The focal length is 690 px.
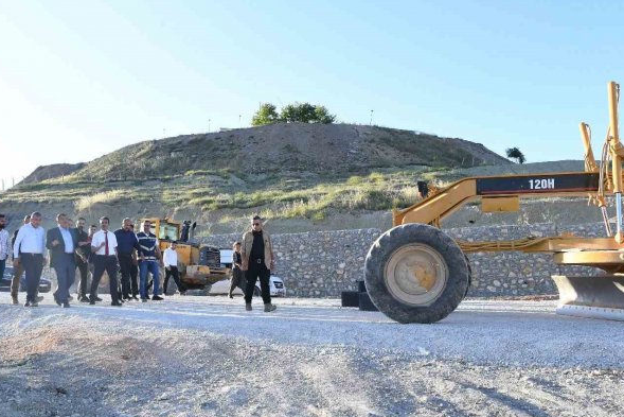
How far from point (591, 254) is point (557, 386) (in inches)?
165

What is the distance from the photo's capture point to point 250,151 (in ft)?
226

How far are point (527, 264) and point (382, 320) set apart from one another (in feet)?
40.5

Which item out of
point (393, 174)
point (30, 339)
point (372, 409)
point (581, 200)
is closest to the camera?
point (372, 409)

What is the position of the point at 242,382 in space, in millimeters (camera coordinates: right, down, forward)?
(-535, 1327, 5227)

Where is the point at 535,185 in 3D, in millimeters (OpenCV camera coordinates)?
(3126, -326, 9696)

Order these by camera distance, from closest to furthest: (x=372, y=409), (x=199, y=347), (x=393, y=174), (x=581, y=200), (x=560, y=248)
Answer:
(x=372, y=409) < (x=199, y=347) < (x=560, y=248) < (x=581, y=200) < (x=393, y=174)

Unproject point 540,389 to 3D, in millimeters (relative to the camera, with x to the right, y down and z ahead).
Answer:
(1619, 1283, 4906)

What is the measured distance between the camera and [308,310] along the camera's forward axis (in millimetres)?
12618

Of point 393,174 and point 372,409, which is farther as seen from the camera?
point 393,174

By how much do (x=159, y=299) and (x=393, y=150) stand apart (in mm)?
57771

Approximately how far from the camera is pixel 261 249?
1160 centimetres

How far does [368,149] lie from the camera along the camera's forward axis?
71.2 meters

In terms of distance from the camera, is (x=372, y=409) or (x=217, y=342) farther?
(x=217, y=342)

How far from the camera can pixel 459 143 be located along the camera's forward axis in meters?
80.1

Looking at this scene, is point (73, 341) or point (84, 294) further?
point (84, 294)

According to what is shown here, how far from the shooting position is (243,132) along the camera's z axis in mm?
75139

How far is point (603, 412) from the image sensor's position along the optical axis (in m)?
4.44

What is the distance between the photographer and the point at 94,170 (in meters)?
69.8

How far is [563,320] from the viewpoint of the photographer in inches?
353

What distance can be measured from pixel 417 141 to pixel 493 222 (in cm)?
4965

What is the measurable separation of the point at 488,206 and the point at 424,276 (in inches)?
75.8

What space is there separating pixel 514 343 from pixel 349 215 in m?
24.6
